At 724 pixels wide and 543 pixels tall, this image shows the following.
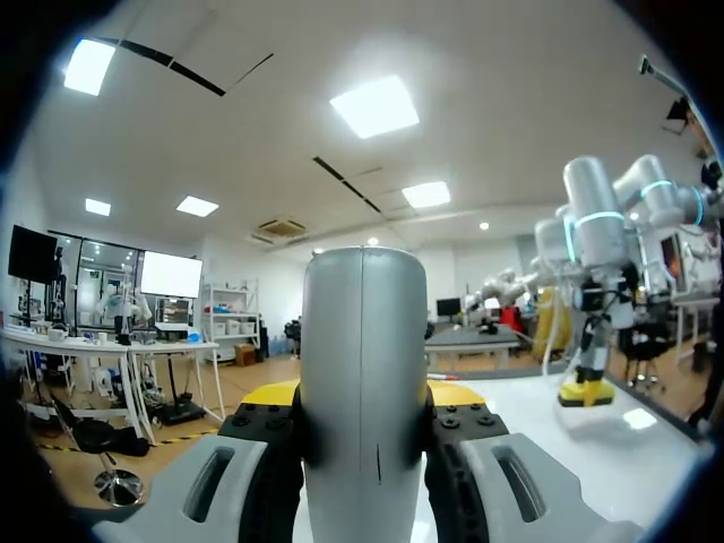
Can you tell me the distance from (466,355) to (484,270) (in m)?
1.773

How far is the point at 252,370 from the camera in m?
3.532

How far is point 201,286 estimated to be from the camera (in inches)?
153.44

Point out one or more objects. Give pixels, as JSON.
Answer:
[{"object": "probe", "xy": [362, 362]}, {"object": "eraser", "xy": [587, 391]}]

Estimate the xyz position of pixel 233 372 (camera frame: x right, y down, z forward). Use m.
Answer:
(-2.197, 1.520, 3.281)

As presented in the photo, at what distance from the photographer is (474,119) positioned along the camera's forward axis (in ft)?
5.675

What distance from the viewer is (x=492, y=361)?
332.2cm

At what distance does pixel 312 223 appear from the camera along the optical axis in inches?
163.98

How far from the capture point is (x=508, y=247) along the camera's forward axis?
4.414 metres

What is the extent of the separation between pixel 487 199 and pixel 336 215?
250.0 cm

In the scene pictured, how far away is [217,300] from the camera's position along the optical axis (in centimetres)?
413.5

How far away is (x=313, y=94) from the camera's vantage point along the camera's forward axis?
1479 millimetres

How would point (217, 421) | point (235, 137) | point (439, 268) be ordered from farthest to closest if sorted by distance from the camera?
point (439, 268), point (235, 137), point (217, 421)

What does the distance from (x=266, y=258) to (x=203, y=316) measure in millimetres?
2010

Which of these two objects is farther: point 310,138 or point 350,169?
point 350,169

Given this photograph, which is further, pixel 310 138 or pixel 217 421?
pixel 310 138

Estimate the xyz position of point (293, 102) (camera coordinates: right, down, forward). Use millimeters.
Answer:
(-620, -1489, 1531)

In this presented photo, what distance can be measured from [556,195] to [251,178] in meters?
4.523
